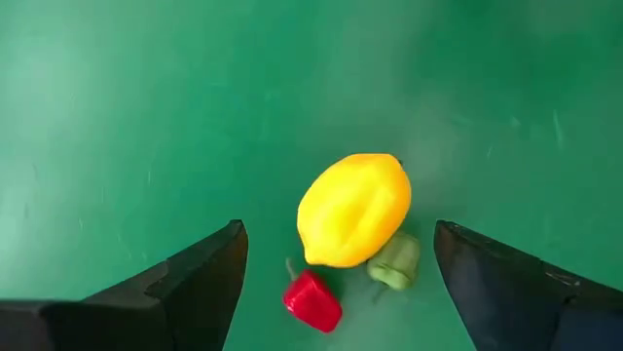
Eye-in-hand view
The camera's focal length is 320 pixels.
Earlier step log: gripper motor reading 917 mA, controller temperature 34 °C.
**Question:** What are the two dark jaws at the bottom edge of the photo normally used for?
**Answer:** They are used for gripping and picking up objects.

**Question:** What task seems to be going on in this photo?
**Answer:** The gripper seems to be getting ready to pick up an item from the green surface.

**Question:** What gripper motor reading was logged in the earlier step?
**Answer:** The gripper motor reading was 917 mA.

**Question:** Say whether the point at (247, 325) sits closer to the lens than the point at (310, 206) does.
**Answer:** No.

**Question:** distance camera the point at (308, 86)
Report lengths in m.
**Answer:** 0.186

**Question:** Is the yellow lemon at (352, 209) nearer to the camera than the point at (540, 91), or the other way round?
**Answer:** yellow lemon at (352, 209)

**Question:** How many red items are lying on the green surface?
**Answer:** Just one.

